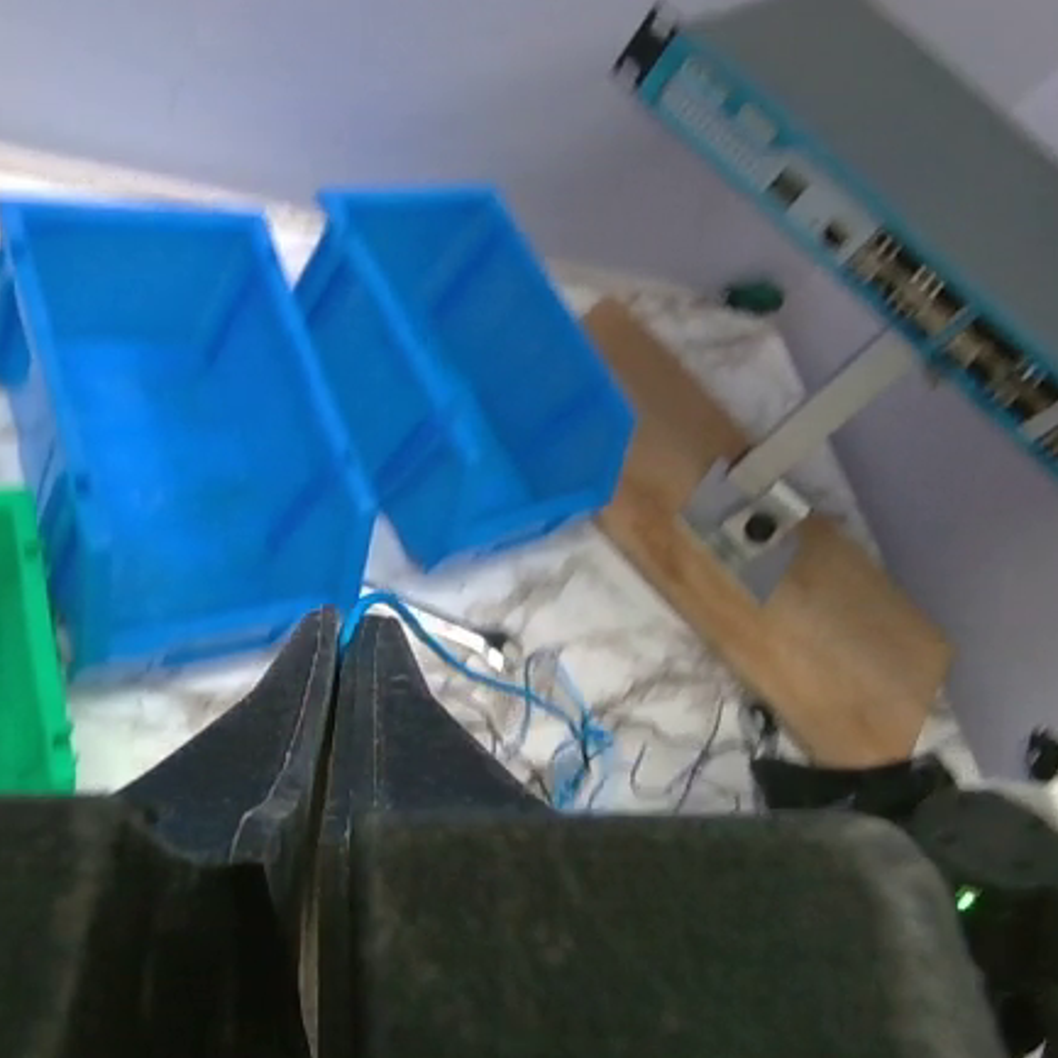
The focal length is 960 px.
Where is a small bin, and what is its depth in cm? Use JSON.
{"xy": [489, 421], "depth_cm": 72.1}
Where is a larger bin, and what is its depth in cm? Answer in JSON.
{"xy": [201, 492], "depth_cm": 57.9}
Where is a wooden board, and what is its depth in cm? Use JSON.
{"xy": [836, 651], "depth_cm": 76.8}
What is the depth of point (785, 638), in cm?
74.7
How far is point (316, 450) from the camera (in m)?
0.520
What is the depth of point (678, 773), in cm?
65.0
